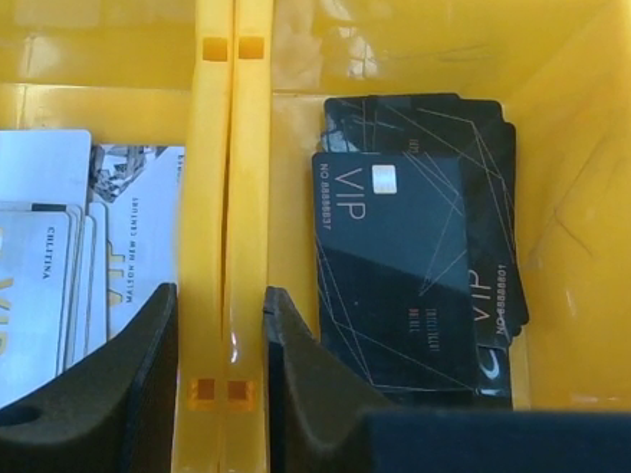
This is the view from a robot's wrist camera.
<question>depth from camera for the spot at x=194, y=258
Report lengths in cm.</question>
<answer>14.4 cm.</answer>
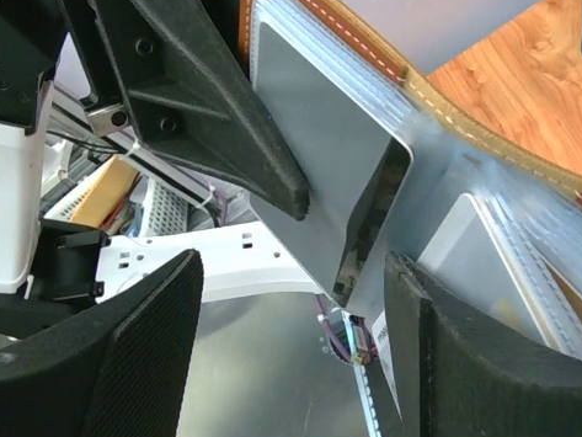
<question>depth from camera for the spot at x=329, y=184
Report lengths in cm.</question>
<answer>14.2 cm.</answer>
